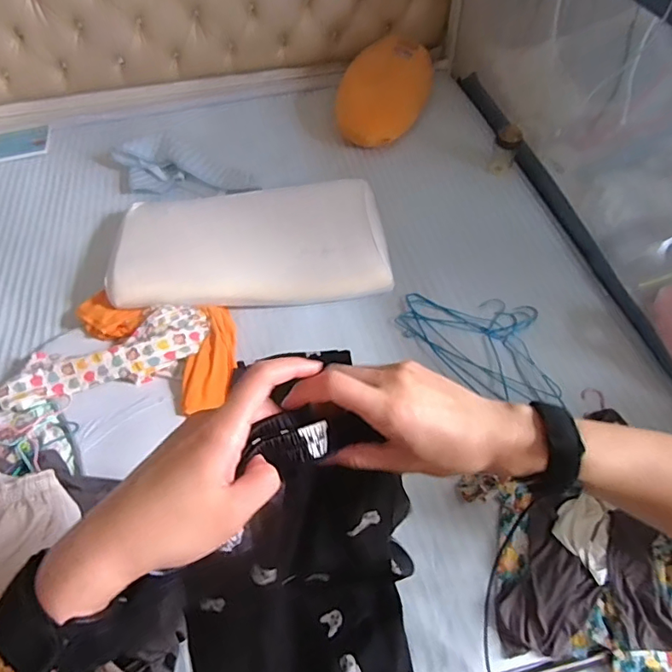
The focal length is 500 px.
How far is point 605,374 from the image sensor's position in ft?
3.544

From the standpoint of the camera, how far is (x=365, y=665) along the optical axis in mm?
756

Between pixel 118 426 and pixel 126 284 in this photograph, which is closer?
pixel 118 426

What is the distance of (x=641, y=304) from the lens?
1.134m

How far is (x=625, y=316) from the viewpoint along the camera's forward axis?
46.12 inches

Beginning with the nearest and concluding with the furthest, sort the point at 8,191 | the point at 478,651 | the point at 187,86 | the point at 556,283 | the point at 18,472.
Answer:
the point at 478,651 → the point at 18,472 → the point at 556,283 → the point at 8,191 → the point at 187,86

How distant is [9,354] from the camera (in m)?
1.146

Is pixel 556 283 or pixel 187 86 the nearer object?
pixel 556 283

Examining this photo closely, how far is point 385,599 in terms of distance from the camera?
81.6 centimetres

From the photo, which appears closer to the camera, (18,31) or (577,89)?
(577,89)

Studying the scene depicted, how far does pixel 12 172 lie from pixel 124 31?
0.562m

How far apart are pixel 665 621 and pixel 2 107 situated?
221.0cm

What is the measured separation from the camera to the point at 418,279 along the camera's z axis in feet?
4.081

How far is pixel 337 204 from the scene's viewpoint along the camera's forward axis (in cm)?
125.0

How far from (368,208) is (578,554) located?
2.930ft

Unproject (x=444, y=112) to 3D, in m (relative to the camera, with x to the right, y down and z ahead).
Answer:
(0.350, -0.719, 1.605)

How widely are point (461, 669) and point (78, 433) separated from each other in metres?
0.779

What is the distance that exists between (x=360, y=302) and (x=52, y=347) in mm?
702

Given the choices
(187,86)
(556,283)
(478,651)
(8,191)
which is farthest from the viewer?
(187,86)

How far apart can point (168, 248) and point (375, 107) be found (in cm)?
75.6

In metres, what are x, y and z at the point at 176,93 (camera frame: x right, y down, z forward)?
(-0.541, -0.821, 1.685)

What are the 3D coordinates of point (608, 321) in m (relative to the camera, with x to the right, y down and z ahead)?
(0.639, -0.035, 1.167)

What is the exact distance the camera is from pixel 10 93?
5.340 ft
